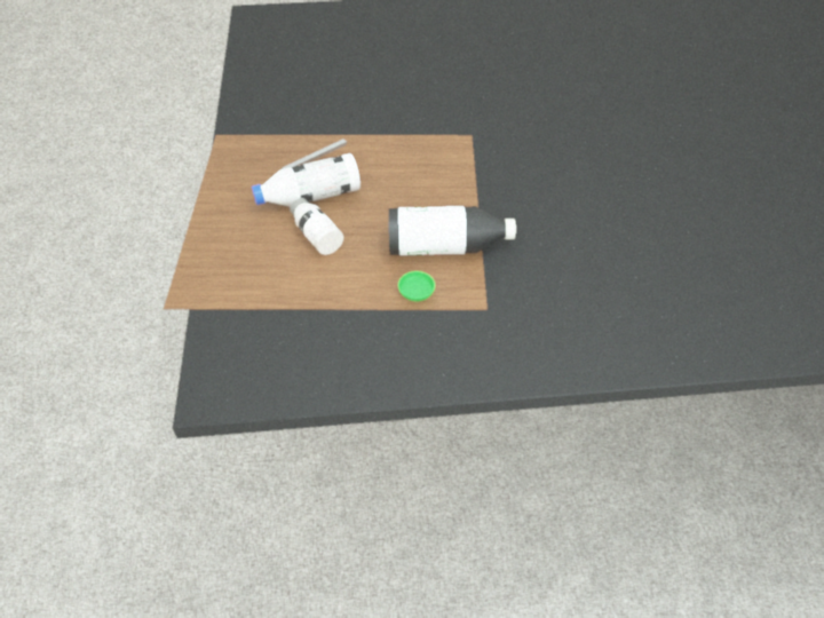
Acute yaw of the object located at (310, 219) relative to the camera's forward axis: 35 deg
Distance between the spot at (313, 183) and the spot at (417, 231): 20.1 cm
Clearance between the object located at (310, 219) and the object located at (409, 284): 11.5 cm
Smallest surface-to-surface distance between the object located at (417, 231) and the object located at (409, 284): 2.9 cm
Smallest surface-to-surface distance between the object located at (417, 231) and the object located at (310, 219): 6.9 cm
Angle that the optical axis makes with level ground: 50 deg
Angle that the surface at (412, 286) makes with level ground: 0 deg
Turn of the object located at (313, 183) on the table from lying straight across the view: 21 deg
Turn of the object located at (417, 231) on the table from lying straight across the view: 2 deg
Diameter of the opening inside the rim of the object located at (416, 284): 4.8 cm
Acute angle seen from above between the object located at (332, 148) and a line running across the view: 39 deg
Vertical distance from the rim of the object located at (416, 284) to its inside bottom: 1.0 cm
